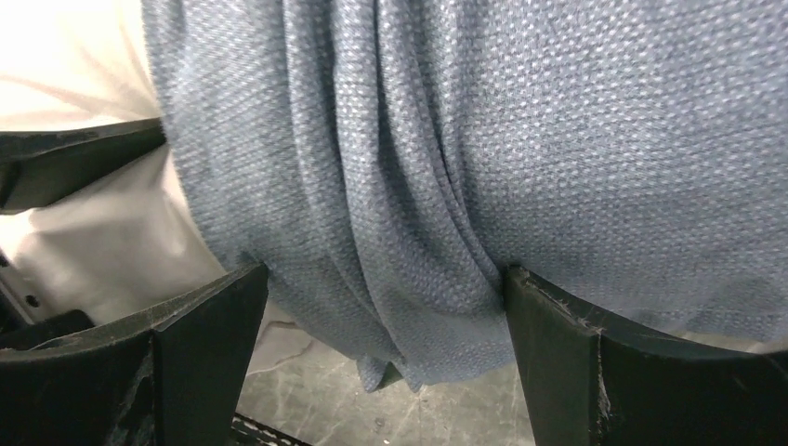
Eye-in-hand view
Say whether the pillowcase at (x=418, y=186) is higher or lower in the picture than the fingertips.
higher
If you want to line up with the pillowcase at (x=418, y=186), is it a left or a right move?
right
